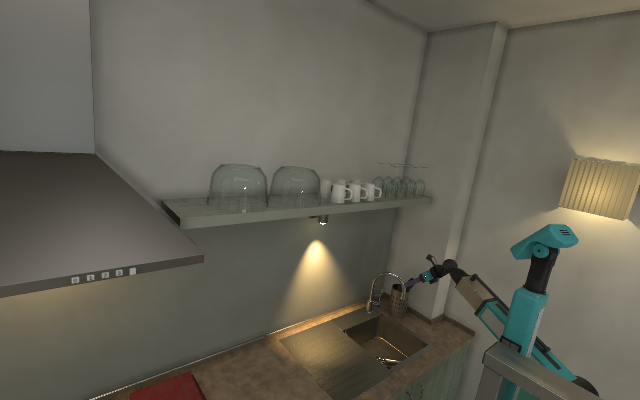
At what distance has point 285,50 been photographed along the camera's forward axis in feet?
4.429

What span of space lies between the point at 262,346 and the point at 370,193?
0.954 m

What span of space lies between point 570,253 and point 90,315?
2.084 m

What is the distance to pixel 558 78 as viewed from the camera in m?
1.533

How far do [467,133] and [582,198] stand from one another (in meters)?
0.612

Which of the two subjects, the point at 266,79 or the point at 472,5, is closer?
the point at 266,79

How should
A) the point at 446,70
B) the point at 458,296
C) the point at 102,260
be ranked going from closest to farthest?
1. the point at 102,260
2. the point at 446,70
3. the point at 458,296

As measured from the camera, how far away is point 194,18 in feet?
3.627

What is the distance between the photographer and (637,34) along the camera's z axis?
1319 mm

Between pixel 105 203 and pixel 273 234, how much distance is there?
32.72 inches

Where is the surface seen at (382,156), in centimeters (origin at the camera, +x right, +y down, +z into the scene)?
(38.1, -26.5, 191.8)

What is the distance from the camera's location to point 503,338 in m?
1.105

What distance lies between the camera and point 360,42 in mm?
1595

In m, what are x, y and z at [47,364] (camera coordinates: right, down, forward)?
(-0.933, 0.563, 1.078)

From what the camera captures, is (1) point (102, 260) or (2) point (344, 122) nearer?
(1) point (102, 260)

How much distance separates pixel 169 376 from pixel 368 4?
1961 mm

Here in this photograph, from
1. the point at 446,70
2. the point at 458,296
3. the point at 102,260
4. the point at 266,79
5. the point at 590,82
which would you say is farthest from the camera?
the point at 458,296

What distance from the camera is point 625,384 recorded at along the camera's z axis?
140.2 cm

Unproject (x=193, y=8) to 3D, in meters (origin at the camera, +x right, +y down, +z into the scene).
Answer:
(-0.440, -0.667, 1.096)

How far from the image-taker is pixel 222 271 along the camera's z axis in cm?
141.3

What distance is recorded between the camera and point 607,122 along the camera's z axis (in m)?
1.405

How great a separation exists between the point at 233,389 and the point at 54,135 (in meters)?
1.145

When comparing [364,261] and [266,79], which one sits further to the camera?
[364,261]
